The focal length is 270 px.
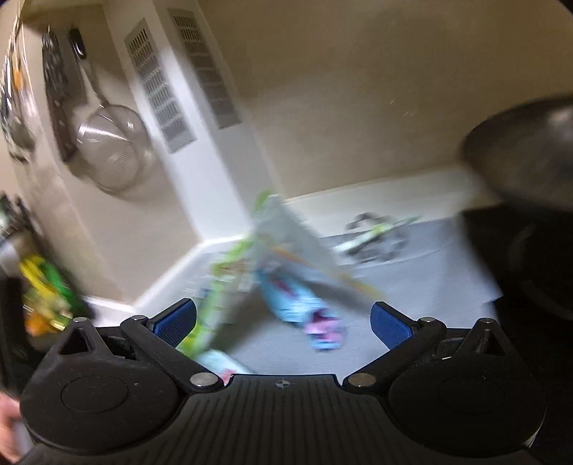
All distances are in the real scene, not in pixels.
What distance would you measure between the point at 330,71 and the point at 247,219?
1.051 feet

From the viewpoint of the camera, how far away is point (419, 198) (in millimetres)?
452

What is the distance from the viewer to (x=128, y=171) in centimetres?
41.3

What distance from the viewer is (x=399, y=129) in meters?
0.421

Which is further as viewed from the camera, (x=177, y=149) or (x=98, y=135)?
(x=177, y=149)

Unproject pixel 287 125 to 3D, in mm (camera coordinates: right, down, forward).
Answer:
(3, -232, 505)

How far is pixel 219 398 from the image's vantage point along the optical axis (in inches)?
1.93

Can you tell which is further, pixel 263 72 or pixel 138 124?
pixel 263 72

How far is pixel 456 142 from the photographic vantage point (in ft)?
1.261

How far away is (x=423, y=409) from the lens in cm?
4.2

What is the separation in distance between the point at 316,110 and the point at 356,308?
14.65 inches

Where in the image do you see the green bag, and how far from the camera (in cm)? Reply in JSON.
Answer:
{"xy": [215, 304], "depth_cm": 23.5}

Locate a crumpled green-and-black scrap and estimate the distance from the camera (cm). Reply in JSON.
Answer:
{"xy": [379, 235], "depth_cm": 36.1}

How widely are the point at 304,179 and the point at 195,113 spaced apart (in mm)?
261

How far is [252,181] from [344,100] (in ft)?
0.777

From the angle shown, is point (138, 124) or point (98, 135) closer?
point (98, 135)

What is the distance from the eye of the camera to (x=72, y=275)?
0.526 metres

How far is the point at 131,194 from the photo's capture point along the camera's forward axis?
434 mm

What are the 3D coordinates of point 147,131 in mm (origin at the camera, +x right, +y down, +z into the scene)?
(-262, -206, 424)

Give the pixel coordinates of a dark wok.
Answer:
[522,153]
